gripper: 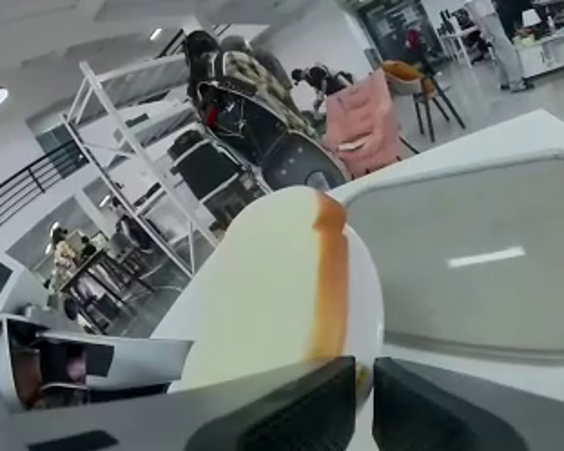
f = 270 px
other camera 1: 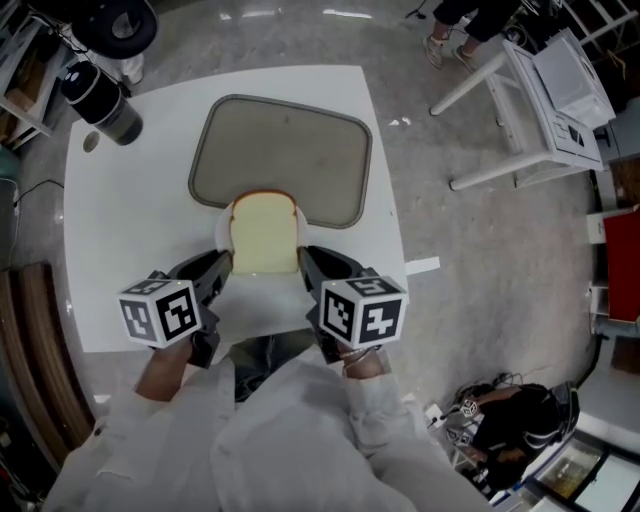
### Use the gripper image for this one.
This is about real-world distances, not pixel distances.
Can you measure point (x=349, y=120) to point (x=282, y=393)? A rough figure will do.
2575 millimeters.

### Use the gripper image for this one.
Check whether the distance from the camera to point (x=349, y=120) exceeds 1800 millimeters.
Yep.

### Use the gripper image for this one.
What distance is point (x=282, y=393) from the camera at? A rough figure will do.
82 millimeters.

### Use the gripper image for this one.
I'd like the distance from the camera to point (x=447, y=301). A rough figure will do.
190 millimeters.

